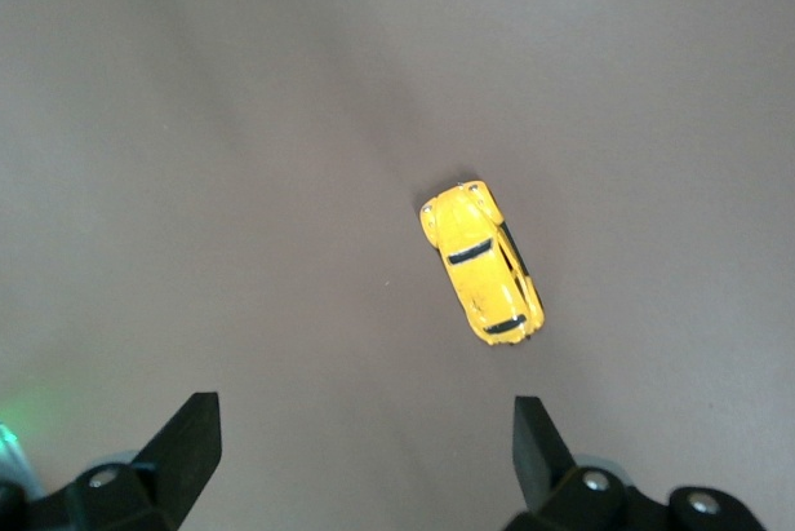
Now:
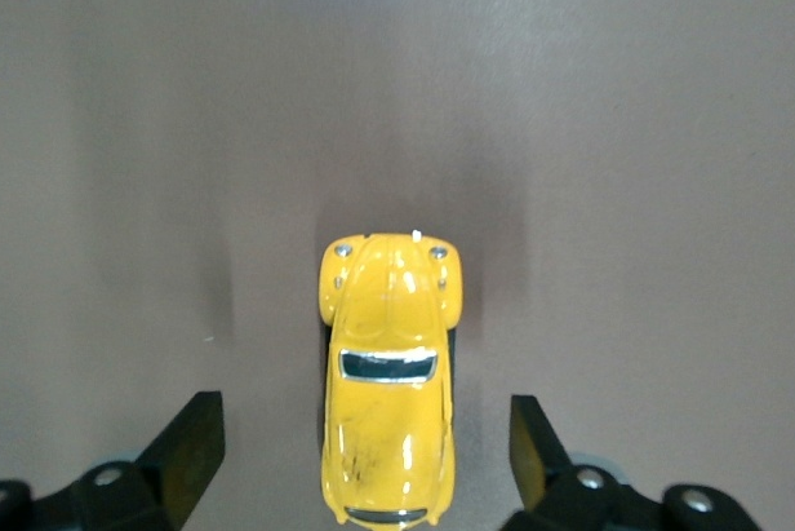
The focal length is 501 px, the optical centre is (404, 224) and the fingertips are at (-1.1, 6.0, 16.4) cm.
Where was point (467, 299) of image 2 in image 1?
[501, 204]
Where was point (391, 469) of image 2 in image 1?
[494, 299]
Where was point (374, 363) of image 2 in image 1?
[464, 254]
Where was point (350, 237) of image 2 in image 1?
[429, 200]
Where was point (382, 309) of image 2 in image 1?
[456, 227]
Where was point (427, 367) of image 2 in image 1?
[489, 244]
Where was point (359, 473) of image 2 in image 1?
[479, 307]
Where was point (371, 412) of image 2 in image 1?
[471, 276]
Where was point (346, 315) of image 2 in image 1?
[442, 238]
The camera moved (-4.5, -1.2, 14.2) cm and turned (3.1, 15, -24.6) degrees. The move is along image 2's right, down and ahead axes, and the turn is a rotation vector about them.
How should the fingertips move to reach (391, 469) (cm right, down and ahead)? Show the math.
Match in image 1: (494, 299)
Lens distortion: small
Without the rotation = (494, 299) rotated by (-3.1, -15, 24.6) degrees = (321, 329)
Shift in y = 329 - 469 = -140 px
Pixels from centre = 329 - 224 = 105 px
Depth = (focal length * move down - pixels from centre * move ahead) / shift = (501 * (-1.2) - 105 * 14.2) / (-140) = (-601.2 - 1491) / (-140) = -2092.2 / (-140) = 14.9 cm
Right of the camera = (x - centre x) * depth / focal length = (391 - 404) * 14.9 / 501 = -0.4 cm
Down from the camera = (y - centre y) * depth / focal length = (469 - 224) * 14.9 / 501 = 7.3 cm
From the fingertips = (right, down, depth) - fingertips = (-0.4, 7.3, 14.9) - (-1.1, 6.0, 16.4) = (0.7, 1.3, -1.5) cm
Is that point where the fingertips would close? maybe
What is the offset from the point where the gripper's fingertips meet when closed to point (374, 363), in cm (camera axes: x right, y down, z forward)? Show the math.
Match in image 1: (464, 254)
Lens distortion: small
Without the rotation = (464, 254) rotated by (-3.1, -15, 24.6) degrees = (312, 275)
Shift in y = 275 - 363 = -88 px
Pixels from centre = 275 - 224 = 51 px
Depth = (focal length * move down - pixels from centre * move ahead) / shift = (501 * (-1.2) - 51 * 14.2) / (-88) = (-601.2 - 724.2) / (-88) = -1325.4 / (-88) = 15.1 cm
Right of the camera = (x - centre x) * depth / focal length = (374 - 404) * 15.1 / 501 = -0.9 cm
Down from the camera = (y - centre y) * depth / focal length = (363 - 224) * 15.1 / 501 = 4.2 cm
From the fingertips = (right, down, depth) - fingertips = (-0.9, 4.2, 15.1) - (-1.1, 6.0, 16.4) = (0.2, -1.8, -1.3) cm
Is that point where the fingertips would close? no
